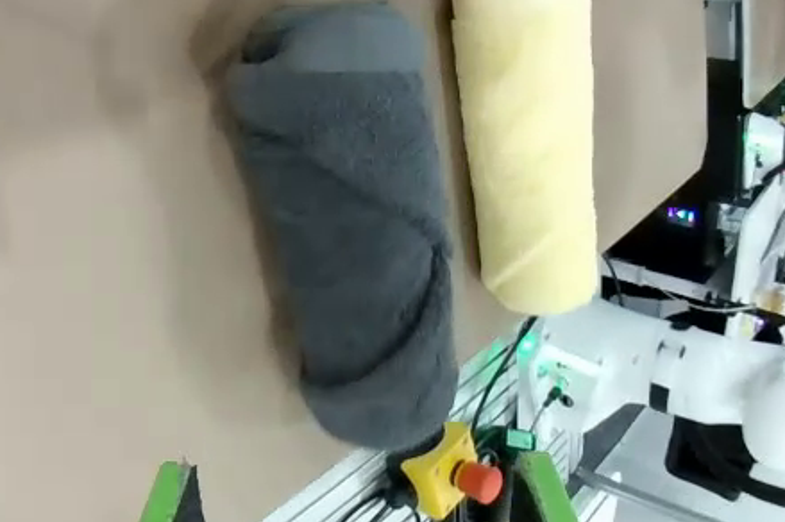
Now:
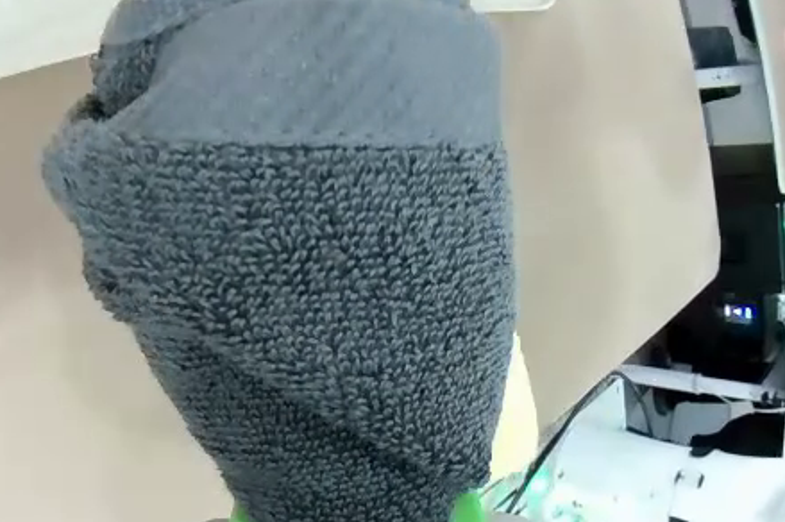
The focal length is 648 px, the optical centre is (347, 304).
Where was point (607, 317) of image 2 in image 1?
[623, 188]
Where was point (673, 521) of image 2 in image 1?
[654, 387]
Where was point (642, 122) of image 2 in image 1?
[662, 19]
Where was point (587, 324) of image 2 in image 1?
[609, 192]
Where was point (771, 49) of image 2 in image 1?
out of view
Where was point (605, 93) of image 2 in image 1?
out of view
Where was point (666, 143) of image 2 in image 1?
[677, 42]
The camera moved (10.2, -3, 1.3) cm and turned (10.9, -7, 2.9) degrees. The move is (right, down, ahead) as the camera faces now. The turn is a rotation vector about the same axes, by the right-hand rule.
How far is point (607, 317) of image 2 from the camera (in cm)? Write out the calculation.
Same point in image 1: (623, 188)
Lens distortion: too large to triangulate
Depth ≈ 54.0 cm
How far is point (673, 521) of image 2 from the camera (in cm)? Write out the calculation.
Same point in image 1: (654, 387)
Lens distortion: too large to triangulate
Depth ≈ 63.4 cm
